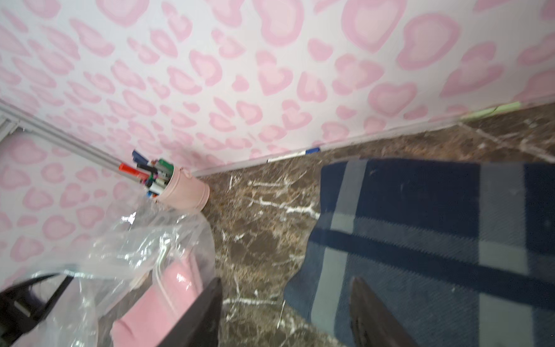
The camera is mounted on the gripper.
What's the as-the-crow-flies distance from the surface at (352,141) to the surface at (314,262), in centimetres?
about 24.3 cm
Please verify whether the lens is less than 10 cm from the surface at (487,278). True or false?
false
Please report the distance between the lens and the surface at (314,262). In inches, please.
about 11.0 in
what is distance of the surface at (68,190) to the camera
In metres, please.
about 0.705 m
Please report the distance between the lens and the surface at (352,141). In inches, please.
about 16.5 in
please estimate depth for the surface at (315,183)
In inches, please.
about 16.7 in
